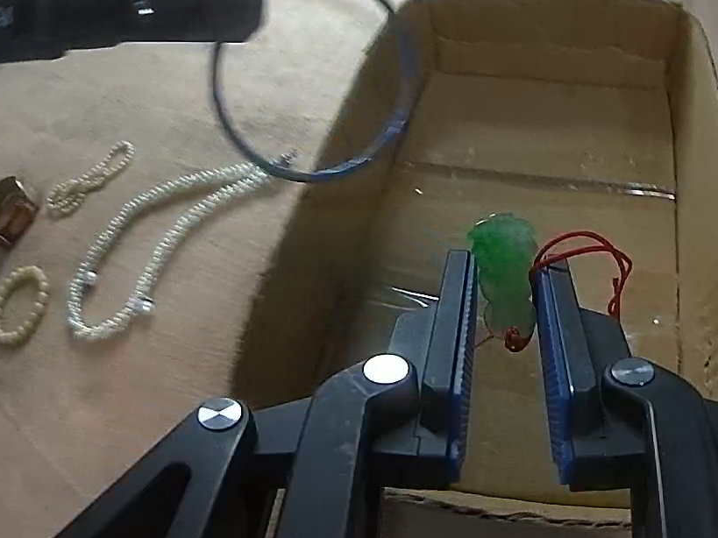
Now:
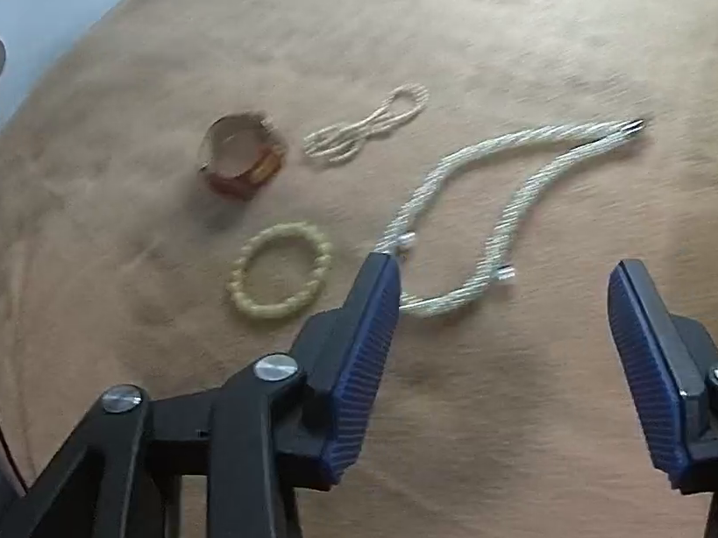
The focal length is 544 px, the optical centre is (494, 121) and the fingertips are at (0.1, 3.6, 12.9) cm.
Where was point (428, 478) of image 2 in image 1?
[89, 476]
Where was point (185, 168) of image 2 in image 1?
out of view
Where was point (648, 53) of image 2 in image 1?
[324, 87]
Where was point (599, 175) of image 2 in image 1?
[241, 214]
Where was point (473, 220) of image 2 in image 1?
[137, 259]
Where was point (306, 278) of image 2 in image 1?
[31, 310]
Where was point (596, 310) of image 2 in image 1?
[207, 340]
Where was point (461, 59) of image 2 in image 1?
[171, 111]
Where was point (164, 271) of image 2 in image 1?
out of view
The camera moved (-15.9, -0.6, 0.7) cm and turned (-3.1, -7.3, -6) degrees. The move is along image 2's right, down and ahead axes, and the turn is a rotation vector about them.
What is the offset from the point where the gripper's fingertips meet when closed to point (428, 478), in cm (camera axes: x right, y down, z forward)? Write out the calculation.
Match in image 1: (89, 476)
Lens distortion: too large to triangulate
Estimated depth: about 18.4 cm
Right of the camera: about -2.7 cm
Down from the camera: about 14.5 cm
From the fingertips = (right, down, depth) - fingertips = (-2.7, 14.5, 18.4) - (0.1, 3.6, 12.9) = (-2.8, 10.9, 5.5) cm
Is that point where the fingertips would close? no
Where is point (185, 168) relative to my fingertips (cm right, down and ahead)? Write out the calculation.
Match in image 1: out of view, so can't triangulate
Estimated depth: about 30.3 cm
Right of the camera: about -19.6 cm
Down from the camera: about 3.0 cm
From the fingertips = (right, down, depth) - fingertips = (-19.6, 3.0, 30.3) - (0.1, 3.6, 12.9) = (-19.7, -0.6, 17.4) cm
Is that point where the fingertips would close? no
